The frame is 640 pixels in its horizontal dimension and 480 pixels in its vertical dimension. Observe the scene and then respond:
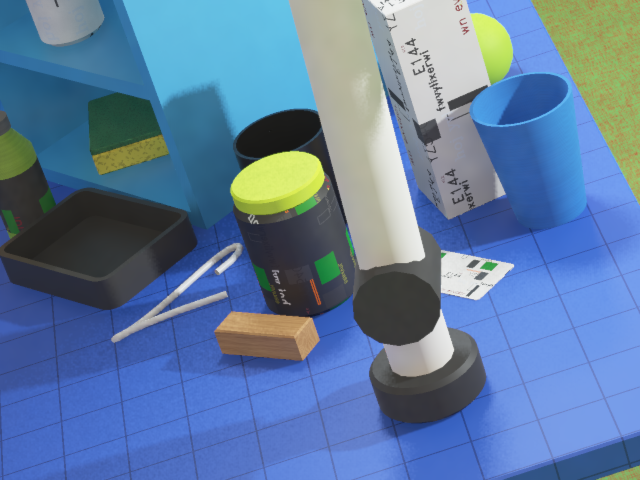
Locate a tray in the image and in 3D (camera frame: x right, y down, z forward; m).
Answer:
(98, 247), at (-0.209, 0.007, 2.354)

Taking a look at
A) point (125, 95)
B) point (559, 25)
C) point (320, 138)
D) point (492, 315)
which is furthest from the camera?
point (559, 25)

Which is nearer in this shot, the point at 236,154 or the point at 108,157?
the point at 236,154

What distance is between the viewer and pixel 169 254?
7.494 feet

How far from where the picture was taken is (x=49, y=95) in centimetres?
252.7

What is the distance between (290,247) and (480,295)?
0.164m

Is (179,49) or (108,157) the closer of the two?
(179,49)

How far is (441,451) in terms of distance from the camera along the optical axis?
1.922 meters

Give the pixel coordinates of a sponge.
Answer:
(123, 132)

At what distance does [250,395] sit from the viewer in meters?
2.067

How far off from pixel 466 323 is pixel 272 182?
0.204 metres

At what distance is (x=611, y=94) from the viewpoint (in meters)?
3.675

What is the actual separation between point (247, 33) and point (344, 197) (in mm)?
464

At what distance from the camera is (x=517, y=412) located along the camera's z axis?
6.355 feet

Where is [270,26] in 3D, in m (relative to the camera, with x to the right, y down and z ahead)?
(-0.046, -0.199, 2.332)

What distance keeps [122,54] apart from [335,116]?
1.772 feet

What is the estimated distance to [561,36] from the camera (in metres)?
3.879

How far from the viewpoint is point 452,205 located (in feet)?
7.252

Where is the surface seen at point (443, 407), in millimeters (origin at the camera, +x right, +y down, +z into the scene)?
(96, 131, 1949)
